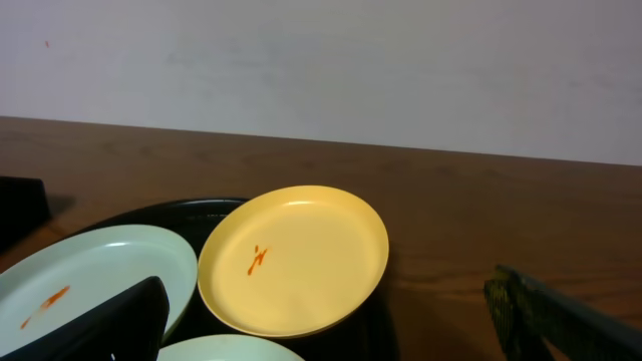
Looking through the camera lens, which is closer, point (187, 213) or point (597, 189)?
point (187, 213)

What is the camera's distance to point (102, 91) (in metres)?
0.660

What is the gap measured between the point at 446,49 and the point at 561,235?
1.041ft

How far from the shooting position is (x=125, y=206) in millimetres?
437

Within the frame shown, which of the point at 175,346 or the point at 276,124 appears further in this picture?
the point at 276,124

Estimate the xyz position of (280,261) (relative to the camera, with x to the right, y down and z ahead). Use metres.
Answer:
(-0.038, 0.083, 0.329)

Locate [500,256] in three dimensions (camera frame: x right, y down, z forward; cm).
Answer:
(20.2, 8.6, 35.9)

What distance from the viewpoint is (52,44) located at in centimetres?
63.1

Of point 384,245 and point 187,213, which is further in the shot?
point 187,213

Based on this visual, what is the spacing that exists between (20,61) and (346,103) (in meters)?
0.678

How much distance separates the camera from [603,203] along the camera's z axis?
0.453 meters

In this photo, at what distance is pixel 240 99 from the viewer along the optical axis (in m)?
0.614

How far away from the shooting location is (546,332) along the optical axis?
71 mm

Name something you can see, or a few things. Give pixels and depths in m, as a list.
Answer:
- tray (172, 213): 0.396 m
- yellow plate (296, 255): 0.333 m

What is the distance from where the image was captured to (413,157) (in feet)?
1.887

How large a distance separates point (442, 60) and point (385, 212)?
0.922 ft

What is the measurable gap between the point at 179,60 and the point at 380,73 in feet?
1.207

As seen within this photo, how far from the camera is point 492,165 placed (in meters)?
0.550
